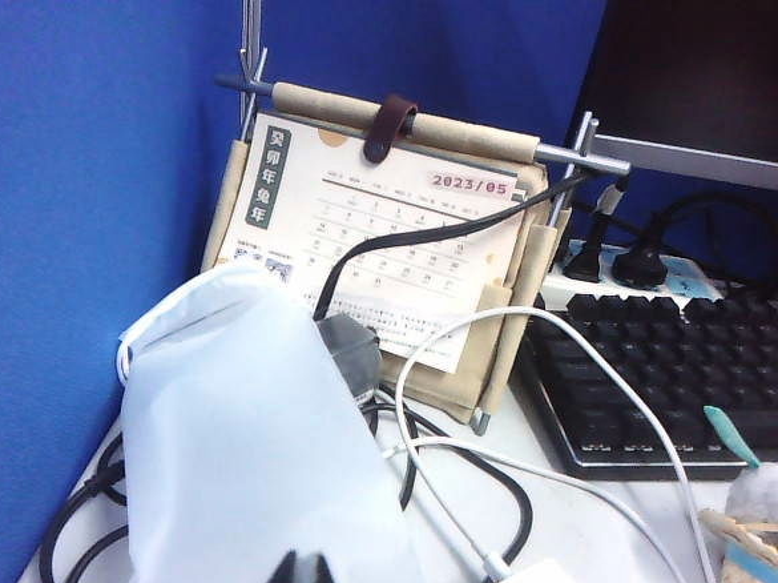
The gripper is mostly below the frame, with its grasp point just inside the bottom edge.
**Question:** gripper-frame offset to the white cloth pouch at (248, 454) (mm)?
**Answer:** 36 millimeters left, 77 millimeters down and 112 millimeters forward

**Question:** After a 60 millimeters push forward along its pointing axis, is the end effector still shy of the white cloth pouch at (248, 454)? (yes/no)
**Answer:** yes

